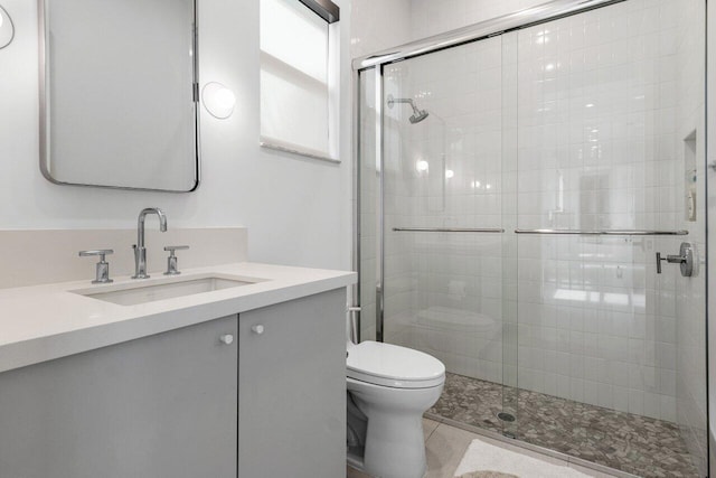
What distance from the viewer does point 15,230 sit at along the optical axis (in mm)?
1015

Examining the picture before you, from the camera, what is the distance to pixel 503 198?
218 cm

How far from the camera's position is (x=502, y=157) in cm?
217

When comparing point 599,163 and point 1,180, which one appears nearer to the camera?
point 1,180

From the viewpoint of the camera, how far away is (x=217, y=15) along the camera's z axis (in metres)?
1.51

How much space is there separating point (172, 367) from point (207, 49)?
1.25 metres

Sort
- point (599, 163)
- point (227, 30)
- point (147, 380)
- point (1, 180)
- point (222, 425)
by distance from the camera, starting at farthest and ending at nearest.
point (599, 163) > point (227, 30) > point (1, 180) > point (222, 425) > point (147, 380)

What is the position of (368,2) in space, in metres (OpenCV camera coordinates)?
(0.07, -1.55, 2.47)

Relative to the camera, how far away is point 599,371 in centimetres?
204

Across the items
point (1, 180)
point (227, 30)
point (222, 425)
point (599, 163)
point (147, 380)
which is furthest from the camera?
point (599, 163)

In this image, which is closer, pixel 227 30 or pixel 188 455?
pixel 188 455

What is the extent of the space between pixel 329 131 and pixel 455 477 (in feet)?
5.95

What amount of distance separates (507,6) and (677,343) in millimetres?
2347

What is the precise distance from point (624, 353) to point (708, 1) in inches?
62.6

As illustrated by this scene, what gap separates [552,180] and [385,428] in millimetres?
1614

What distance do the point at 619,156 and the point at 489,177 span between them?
2.11 ft

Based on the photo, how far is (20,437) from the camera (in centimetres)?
56

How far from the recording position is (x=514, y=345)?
6.89 ft

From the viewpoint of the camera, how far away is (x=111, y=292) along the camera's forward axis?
42.5 inches

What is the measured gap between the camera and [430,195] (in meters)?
2.30

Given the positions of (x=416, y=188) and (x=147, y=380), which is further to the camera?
(x=416, y=188)

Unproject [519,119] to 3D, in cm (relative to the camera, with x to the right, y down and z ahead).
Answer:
(92, -68, 215)

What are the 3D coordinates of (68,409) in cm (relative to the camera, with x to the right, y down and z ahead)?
(-46, 27, 61)
